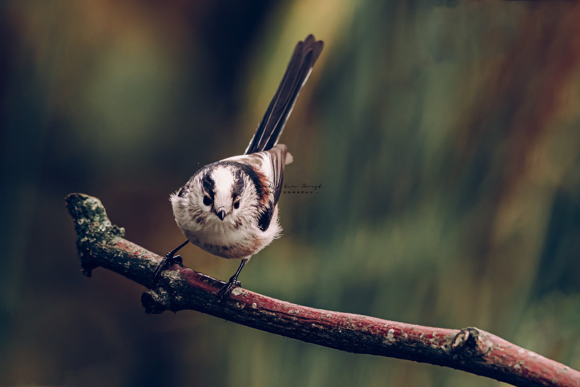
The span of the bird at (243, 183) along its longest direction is 0.130 meters.
